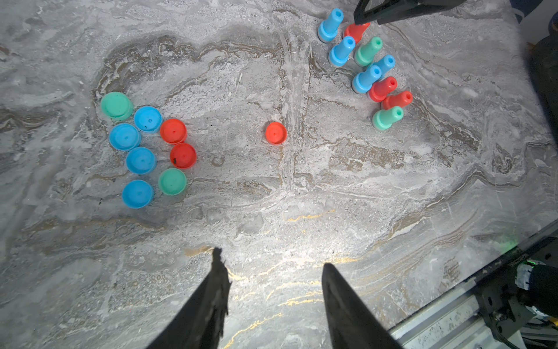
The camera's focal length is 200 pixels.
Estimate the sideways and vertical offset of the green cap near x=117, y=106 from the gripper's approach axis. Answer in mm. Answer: left: 162 mm, up: 47 mm
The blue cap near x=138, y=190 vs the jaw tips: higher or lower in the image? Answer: higher
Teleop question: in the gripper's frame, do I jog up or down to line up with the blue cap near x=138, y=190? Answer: down
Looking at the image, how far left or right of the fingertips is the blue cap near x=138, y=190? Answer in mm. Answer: left: 136 mm
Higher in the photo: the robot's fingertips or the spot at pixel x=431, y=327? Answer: the robot's fingertips
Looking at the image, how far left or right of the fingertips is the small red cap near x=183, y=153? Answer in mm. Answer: left: 98 mm
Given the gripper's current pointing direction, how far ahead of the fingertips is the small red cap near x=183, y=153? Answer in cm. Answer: ~12.9 cm
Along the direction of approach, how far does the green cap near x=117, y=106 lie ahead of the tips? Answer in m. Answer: ~0.143 m
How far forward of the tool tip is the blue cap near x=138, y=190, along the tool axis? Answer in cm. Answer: ~10.1 cm
